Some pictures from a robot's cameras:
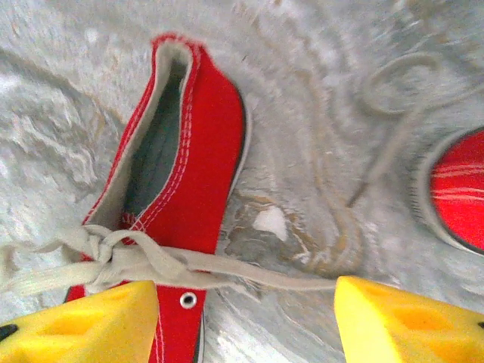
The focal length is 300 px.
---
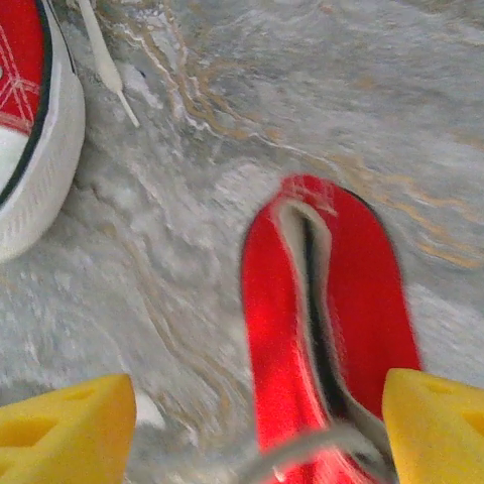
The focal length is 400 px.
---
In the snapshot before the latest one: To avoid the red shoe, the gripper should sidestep left.
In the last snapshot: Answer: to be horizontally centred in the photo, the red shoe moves left.
